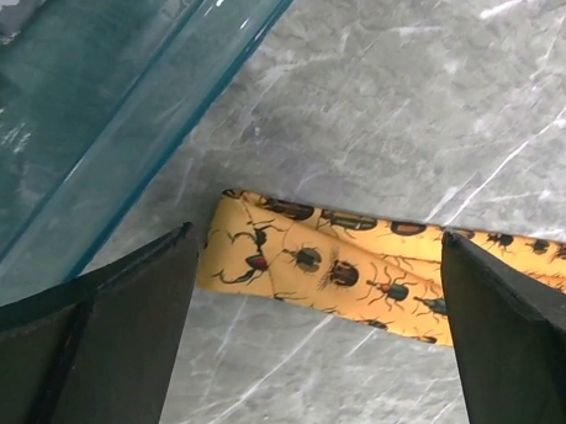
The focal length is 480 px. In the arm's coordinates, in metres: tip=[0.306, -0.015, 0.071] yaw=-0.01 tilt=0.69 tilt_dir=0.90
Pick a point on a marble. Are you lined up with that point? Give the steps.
Marble: at (480, 68)
Spot straight below the gripper: (256, 178)
Error right in the image: about 0.112 m
Error up in the image: about 0.041 m
Image right, in the arm's axes = (cos(yaw), sin(yaw)) = (cos(-0.01), sin(-0.01)) = (1.000, -0.010)
Image up, in the arm's axes = (-sin(yaw), cos(yaw)) = (0.010, 1.000)
Move = error right * image right + error up * image up = 0.112 * (1.000, -0.010) + 0.041 * (0.010, 1.000) = (0.112, 0.040) m
Goal = tip + move = (0.306, -0.015) + (0.112, 0.040) = (0.418, 0.025) m
Length of the move = sqrt(0.112^2 + 0.040^2) = 0.119 m
Lined up (within 0.02 m)? 0.119 >= 0.02, so no
